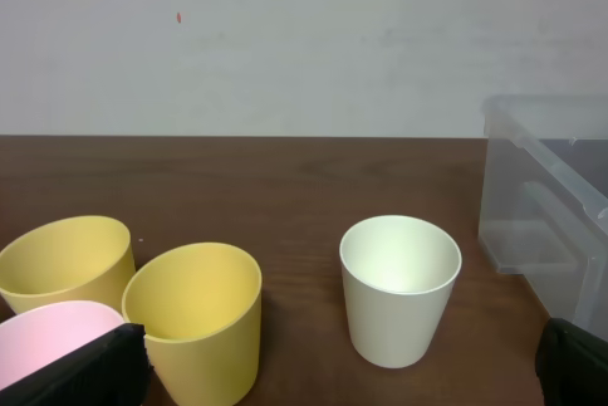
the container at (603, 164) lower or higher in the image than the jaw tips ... higher
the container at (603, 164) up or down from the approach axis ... down
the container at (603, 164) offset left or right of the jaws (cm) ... 25 to the right
